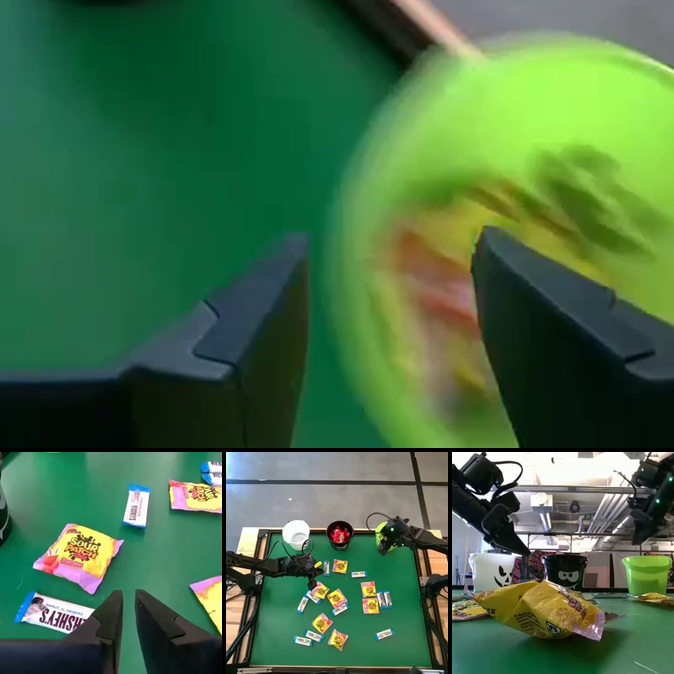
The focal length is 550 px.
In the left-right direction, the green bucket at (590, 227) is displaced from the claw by 10.3 cm to the right.
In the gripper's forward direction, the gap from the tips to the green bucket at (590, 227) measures 13.0 cm.
